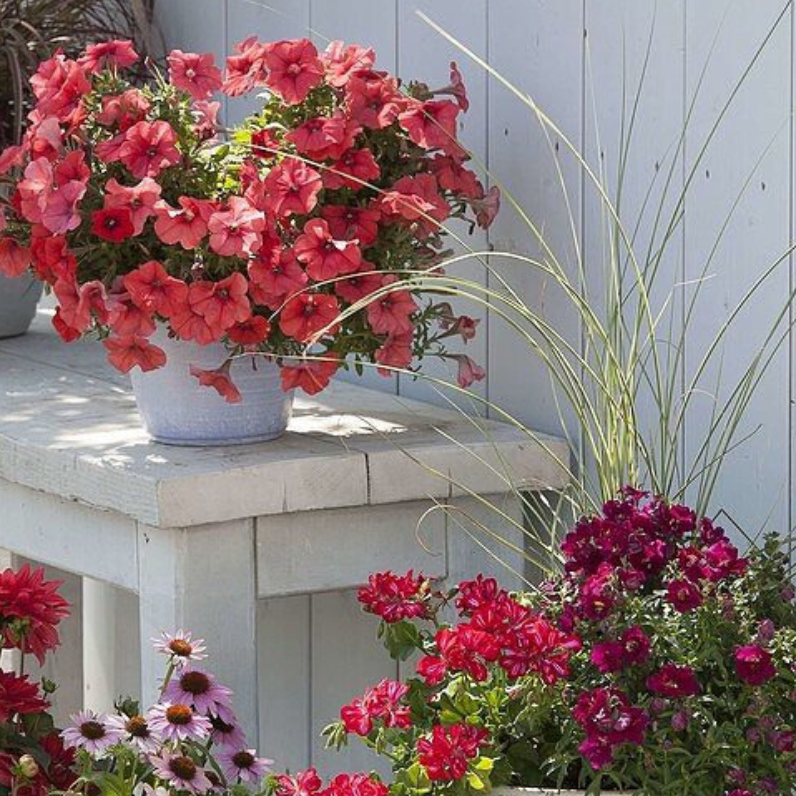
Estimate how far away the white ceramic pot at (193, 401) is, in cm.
526.2
